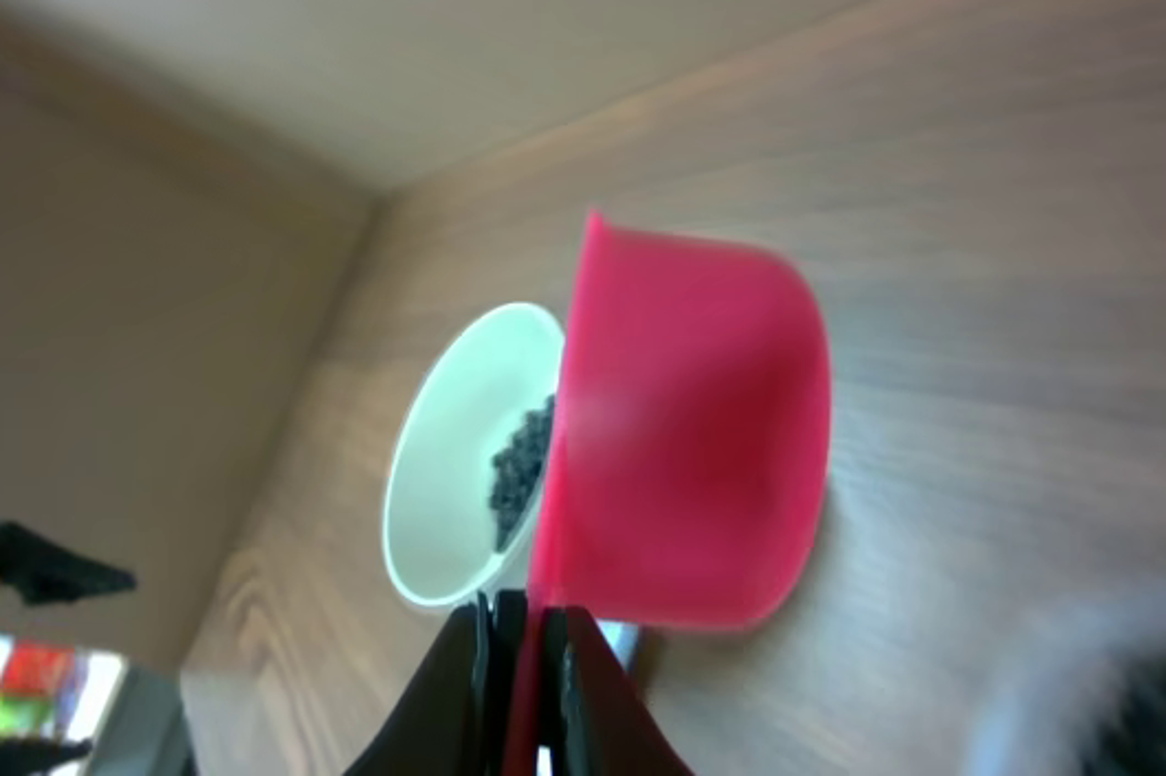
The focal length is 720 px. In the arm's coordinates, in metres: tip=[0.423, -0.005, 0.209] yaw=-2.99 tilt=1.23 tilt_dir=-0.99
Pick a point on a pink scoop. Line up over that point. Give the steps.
Pink scoop: pixel (652, 513)
Spot straight below the gripper: (1094, 767)
Gap right in the picture ~ 0.000 m
Gap up in the picture ~ 0.026 m
Picture right, in the arm's axes = (cos(yaw), sin(yaw)) = (cos(-2.99), sin(-2.99)) = (-0.989, -0.151)
Picture up, in the arm's axes = (-sin(yaw), cos(yaw)) = (0.151, -0.989)
Move = gap right * picture right + gap up * picture up = 0.000 * (-0.989, -0.151) + 0.026 * (0.151, -0.989) = (0.004, -0.026) m
Goal = tip + move = (0.423, -0.005) + (0.004, -0.026) = (0.427, -0.031) m
Distance to move = sqrt(0.004**2 + (-0.026)**2) = 0.026 m
Lined up before the move (within 0.02 m)? 0.026 >= 0.02, so no
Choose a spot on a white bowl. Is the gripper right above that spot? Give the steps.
White bowl: pixel (491, 381)
Spot straight below the gripper: (1094, 767)
Gap right in the picture ~ -0.224 m
Gap up in the picture ~ 0.227 m
Picture right, in the arm's axes = (cos(yaw), sin(yaw)) = (cos(-2.99), sin(-2.99)) = (-0.989, -0.151)
Picture up, in the arm's axes = (-sin(yaw), cos(yaw)) = (0.151, -0.989)
Move = gap right * picture right + gap up * picture up = -0.224 * (-0.989, -0.151) + 0.227 * (0.151, -0.989) = (0.256, -0.191) m
Goal = tip + move = (0.423, -0.005) + (0.256, -0.191) = (0.679, -0.196) m
Distance to move = sqrt(0.256**2 + (-0.191)**2) = 0.319 m
Lined up (within 0.02 m)? 0.319 >= 0.02, so no
